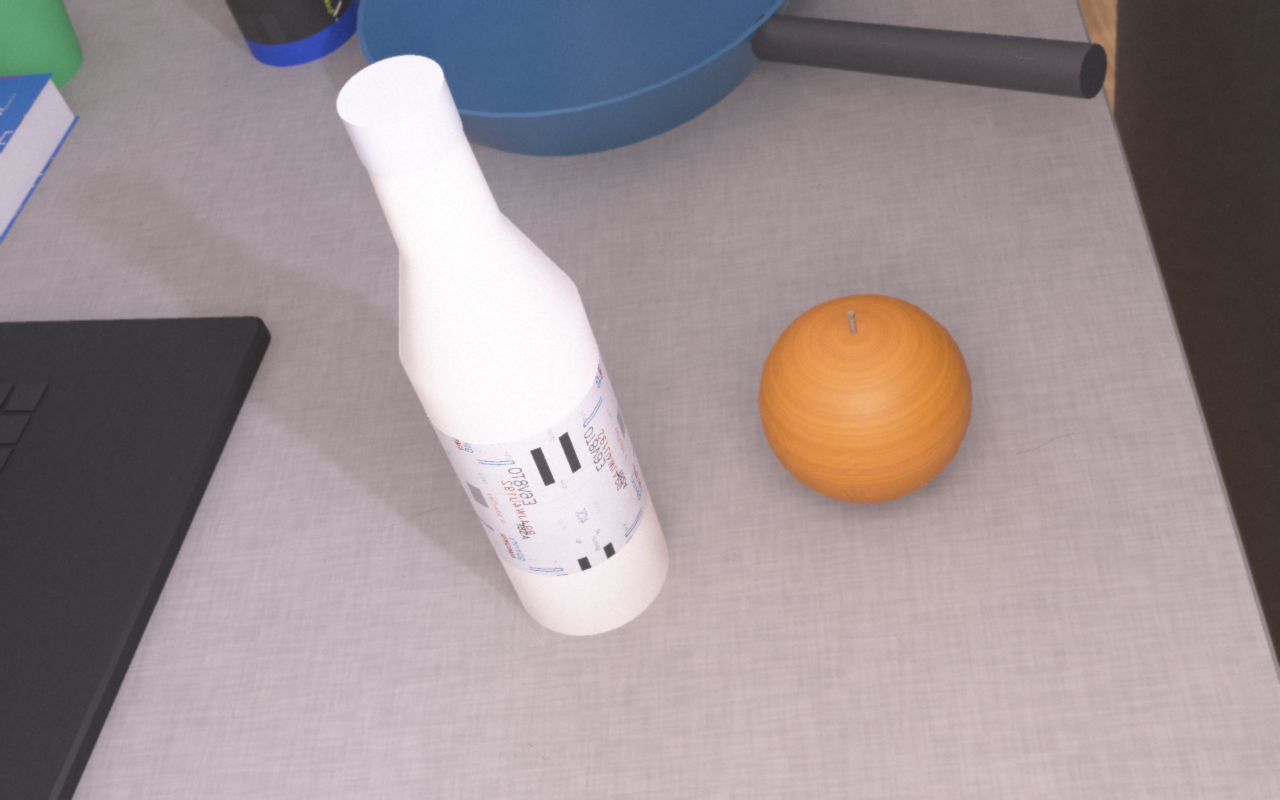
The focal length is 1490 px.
Question: which is nearer, point <893, 700> or point <14, 19>
Answer: point <893, 700>

Question: please estimate depth for the bottle at <505, 365>
[cm]
Answer: about 44.5 cm

Question: camera to point <514, 541> distance pls
[cm]
Answer: about 51.1 cm

Question: what depth is point <930, 53> at
[cm]
Answer: about 63.5 cm

Question: Which is nearer to the camera, would you say: point <190, 426> or point <484, 0>?
Answer: point <190, 426>

